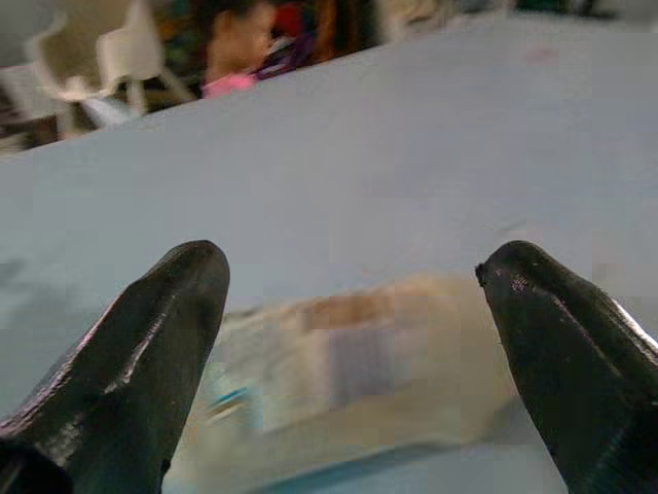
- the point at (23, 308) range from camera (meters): 0.219
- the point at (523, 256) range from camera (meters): 0.089
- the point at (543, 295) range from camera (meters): 0.078
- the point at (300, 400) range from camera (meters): 0.155
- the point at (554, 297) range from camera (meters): 0.075
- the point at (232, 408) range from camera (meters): 0.156
